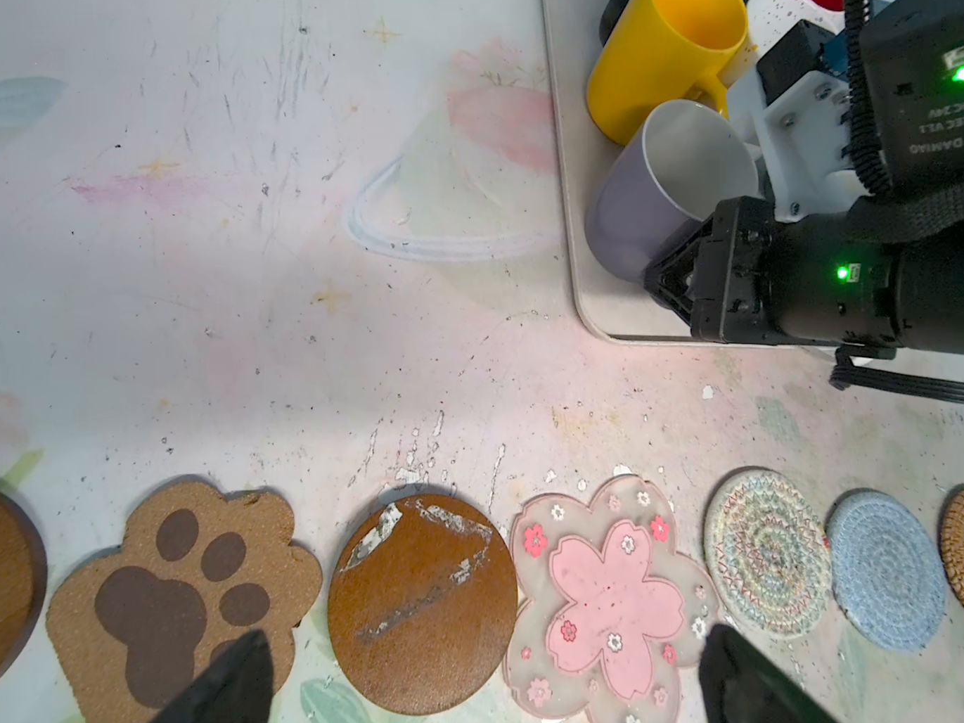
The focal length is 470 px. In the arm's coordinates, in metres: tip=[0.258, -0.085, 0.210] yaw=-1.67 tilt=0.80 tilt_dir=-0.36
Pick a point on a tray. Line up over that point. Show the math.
Tray: at (564, 132)
Going straight down, the gripper lands at: (391, 570)
Gap right in the image ≈ 0.124 m
Gap up in the image ≈ 0.316 m
Image right, in the arm's axes = (cos(yaw), sin(yaw)) = (cos(-1.67), sin(-1.67)) = (-0.099, -0.995)
Image up, in the arm's axes = (-sin(yaw), cos(yaw)) = (0.995, -0.099)
Move = gap right × image right + gap up × image up = 0.124 × (-0.099, -0.995) + 0.316 × (0.995, -0.099) = (0.302, -0.155) m
Goal = tip + move = (0.258, -0.085) + (0.302, -0.155) = (0.560, -0.240) m
Distance to move = √(0.302² + (-0.155)²) = 0.339 m
Lined up before moving (within 0.02 m)? 0.339 ≥ 0.02, so no
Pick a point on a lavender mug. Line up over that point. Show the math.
Lavender mug: at (652, 206)
Going straight down, the gripper lands at: (391, 570)
Gap right in the image ≈ 0.141 m
Gap up in the image ≈ 0.199 m
Image right, in the arm's axes = (cos(yaw), sin(yaw)) = (cos(-1.67), sin(-1.67)) = (-0.099, -0.995)
Image up, in the arm's axes = (-sin(yaw), cos(yaw)) = (0.995, -0.099)
Move = gap right × image right + gap up × image up = 0.141 × (-0.099, -0.995) + 0.199 × (0.995, -0.099) = (0.184, -0.160) m
Goal = tip + move = (0.258, -0.085) + (0.184, -0.160) = (0.442, -0.245) m
Distance to move = √(0.184² + (-0.160)²) = 0.244 m
Lined up before moving (within 0.02 m)? 0.244 ≥ 0.02, so no
